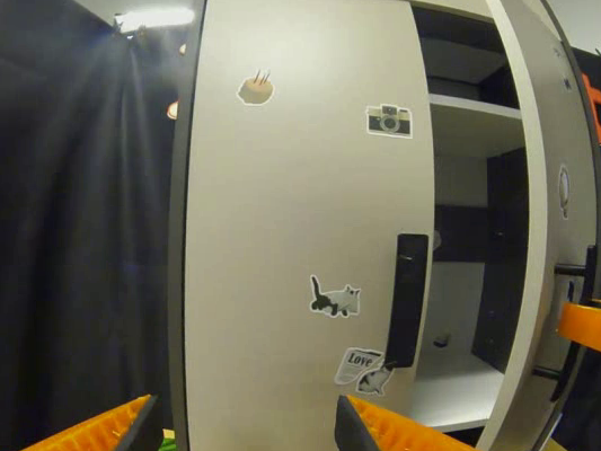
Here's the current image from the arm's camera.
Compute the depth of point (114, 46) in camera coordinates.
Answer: 0.931 meters
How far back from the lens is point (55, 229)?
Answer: 0.741 meters
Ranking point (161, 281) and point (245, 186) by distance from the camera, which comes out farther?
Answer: point (161, 281)
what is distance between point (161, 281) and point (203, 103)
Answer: 0.805 meters
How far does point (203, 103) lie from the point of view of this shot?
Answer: 0.341 meters
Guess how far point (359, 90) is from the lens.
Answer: 0.352 meters
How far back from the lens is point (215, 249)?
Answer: 0.342 meters
